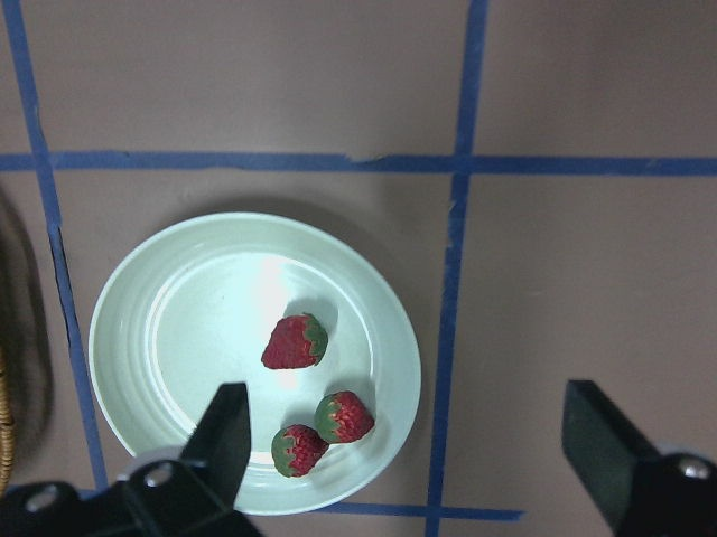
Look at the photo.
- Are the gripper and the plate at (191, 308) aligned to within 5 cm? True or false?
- false
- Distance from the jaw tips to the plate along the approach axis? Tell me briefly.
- 15.3 cm along the approach axis.
